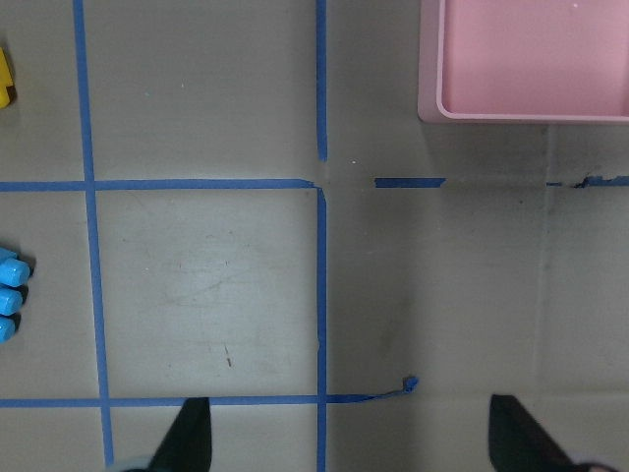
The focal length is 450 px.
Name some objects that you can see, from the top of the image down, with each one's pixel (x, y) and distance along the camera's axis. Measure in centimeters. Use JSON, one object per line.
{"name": "pink plastic bin", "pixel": [481, 60], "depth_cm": 46.0}
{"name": "yellow plastic toy", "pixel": [6, 81], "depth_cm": 45.1}

